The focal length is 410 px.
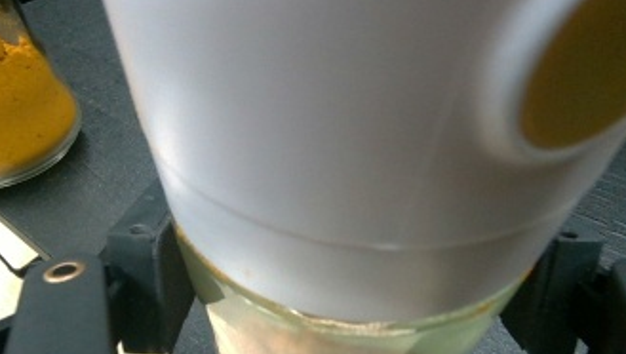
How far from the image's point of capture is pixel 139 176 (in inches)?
7.20

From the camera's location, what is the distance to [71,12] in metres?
0.299

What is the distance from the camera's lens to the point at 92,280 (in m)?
0.064

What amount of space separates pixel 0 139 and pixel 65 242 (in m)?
0.050

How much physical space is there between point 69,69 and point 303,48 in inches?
10.28

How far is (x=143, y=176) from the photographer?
0.183 m

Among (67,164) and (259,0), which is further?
(67,164)

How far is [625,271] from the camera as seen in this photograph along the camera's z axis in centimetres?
7.1

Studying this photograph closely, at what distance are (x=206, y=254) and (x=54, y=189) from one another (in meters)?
0.143

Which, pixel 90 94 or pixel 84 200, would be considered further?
pixel 90 94

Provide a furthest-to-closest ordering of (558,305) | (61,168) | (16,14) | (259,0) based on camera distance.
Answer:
(61,168)
(16,14)
(558,305)
(259,0)

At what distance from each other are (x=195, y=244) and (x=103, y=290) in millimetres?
15

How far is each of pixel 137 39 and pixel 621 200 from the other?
0.264 metres

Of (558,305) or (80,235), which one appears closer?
(558,305)

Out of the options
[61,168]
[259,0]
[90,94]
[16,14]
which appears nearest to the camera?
[259,0]

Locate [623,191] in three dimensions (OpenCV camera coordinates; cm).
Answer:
(17.1, 0.8, 23.5)

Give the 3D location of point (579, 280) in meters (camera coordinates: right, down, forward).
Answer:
(0.049, 0.019, 0.078)

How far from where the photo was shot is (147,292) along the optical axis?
0.073m

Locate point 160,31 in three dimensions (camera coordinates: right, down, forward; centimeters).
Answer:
(-1.6, -1.5, 4.2)

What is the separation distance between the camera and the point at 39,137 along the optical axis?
0.169m

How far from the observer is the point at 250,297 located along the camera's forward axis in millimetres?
68

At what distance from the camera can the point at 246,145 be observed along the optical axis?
0.046 meters

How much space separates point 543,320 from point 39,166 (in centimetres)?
18.9
